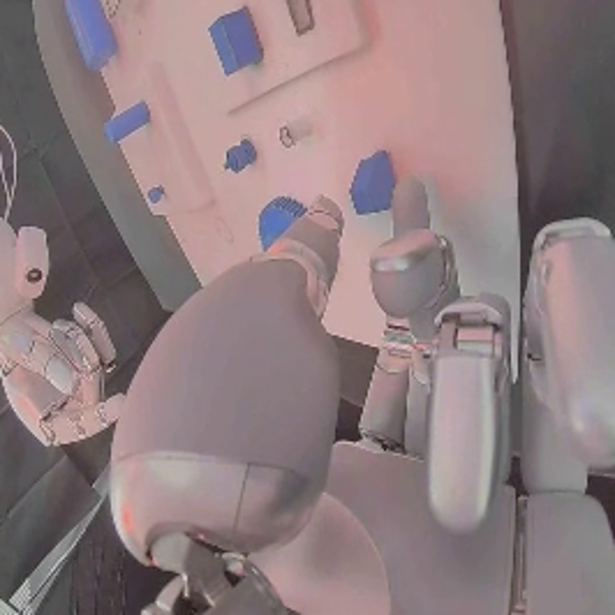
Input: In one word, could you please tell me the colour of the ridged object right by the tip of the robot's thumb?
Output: Blue
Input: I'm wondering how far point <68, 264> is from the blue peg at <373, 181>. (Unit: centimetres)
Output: Close to 111.2 cm.
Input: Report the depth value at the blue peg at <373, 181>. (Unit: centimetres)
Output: The camera is 12.2 cm from the blue peg at <373, 181>.
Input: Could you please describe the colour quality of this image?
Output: The image has a washed-out look with a strong pinkish tint.
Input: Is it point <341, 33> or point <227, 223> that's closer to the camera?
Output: It looks like point <341, 33> is nearer.
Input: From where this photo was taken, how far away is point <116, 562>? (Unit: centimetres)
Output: The camera is 78.8 cm from point <116, 562>.
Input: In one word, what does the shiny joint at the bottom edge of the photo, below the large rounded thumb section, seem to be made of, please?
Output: Metal
